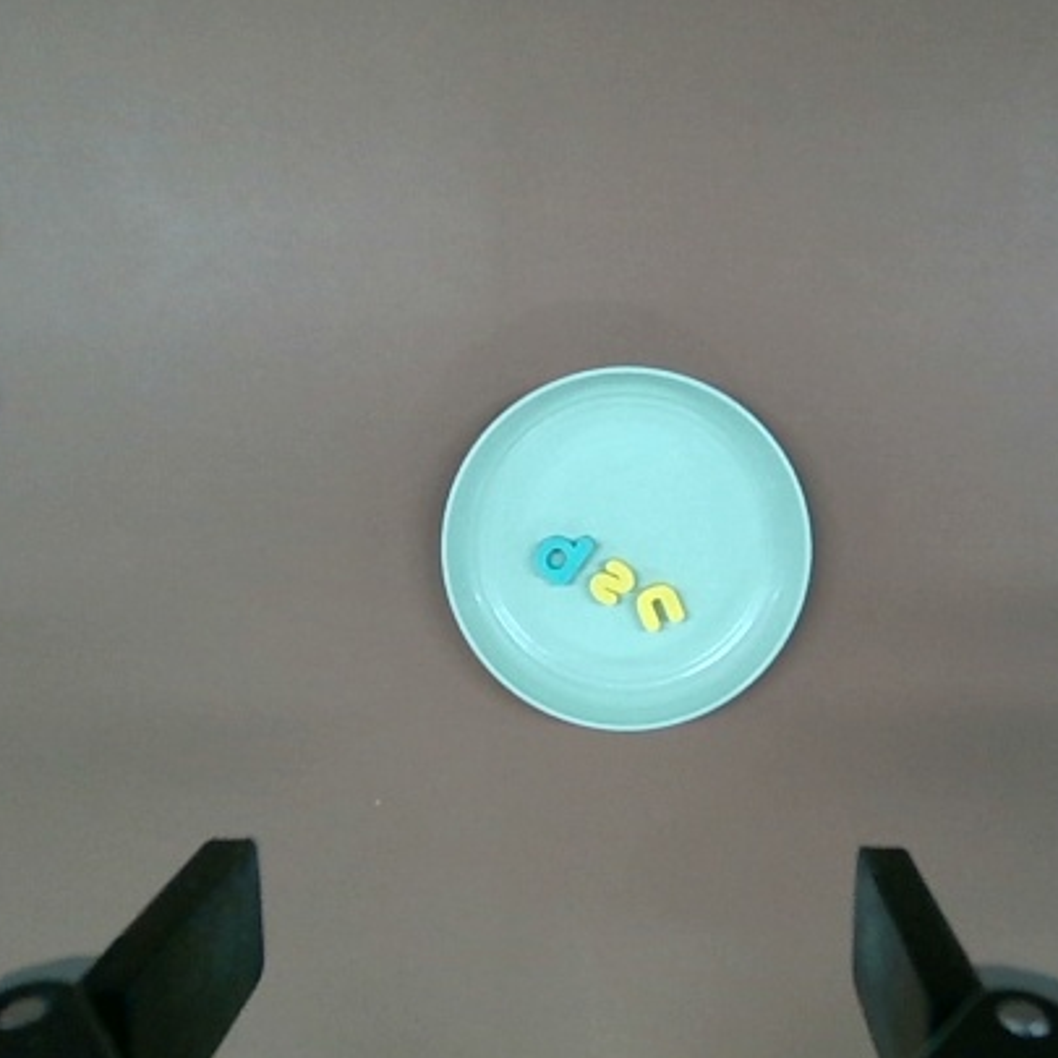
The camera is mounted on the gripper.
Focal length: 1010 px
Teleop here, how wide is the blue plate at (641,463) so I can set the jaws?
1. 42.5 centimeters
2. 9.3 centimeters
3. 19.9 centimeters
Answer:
3
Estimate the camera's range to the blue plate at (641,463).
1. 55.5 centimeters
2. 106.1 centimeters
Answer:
1
